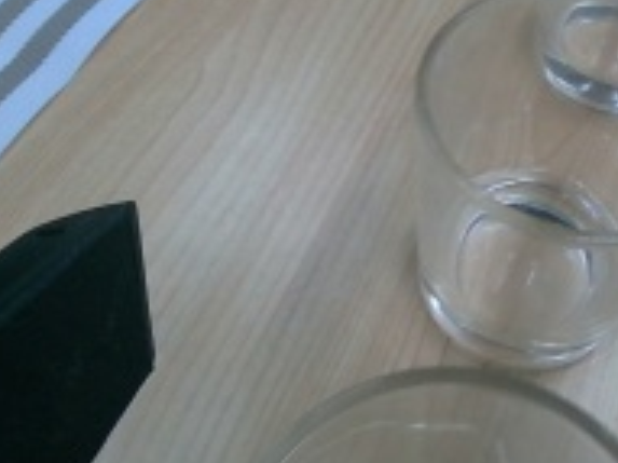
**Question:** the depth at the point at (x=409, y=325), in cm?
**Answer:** 21.3 cm

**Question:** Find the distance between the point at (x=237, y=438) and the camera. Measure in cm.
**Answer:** 20.2 cm

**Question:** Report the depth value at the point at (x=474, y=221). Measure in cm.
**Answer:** 14.3 cm

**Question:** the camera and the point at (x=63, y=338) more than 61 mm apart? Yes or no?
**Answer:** yes

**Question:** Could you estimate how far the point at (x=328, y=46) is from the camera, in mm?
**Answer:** 273 mm

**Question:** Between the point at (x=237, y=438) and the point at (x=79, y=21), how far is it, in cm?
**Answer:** 17.9 cm

